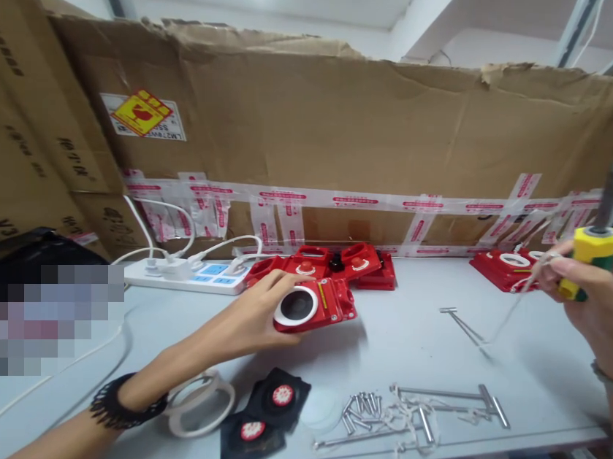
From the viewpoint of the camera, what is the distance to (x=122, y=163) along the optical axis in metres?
0.484

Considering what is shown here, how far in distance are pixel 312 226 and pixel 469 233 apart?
0.354 meters

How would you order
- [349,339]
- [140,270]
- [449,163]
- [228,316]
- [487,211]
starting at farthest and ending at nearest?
[140,270]
[487,211]
[449,163]
[349,339]
[228,316]

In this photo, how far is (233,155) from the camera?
427 millimetres

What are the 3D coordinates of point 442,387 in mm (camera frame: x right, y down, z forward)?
(153, 240, 228)

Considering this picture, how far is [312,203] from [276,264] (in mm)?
163

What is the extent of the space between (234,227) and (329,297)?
0.317 metres

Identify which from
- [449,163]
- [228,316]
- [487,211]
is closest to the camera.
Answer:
[228,316]

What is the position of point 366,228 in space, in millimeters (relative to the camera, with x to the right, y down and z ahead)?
(127, -2, 475)

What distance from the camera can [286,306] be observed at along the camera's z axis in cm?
28.2

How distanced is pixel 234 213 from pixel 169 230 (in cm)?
14.6

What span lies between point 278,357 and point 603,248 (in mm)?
350

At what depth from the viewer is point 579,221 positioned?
406 millimetres

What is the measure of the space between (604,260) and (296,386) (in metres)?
0.318

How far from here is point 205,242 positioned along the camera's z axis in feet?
1.826

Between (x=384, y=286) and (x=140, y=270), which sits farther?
(x=140, y=270)

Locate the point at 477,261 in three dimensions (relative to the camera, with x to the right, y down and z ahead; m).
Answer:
(0.393, 0.098, 0.453)

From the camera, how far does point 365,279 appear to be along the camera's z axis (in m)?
0.421

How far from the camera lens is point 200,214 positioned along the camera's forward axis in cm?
52.5

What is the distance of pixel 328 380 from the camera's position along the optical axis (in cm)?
26.1

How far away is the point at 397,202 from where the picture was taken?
409 millimetres

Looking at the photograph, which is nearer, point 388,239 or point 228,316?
point 228,316

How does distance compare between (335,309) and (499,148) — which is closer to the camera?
(335,309)
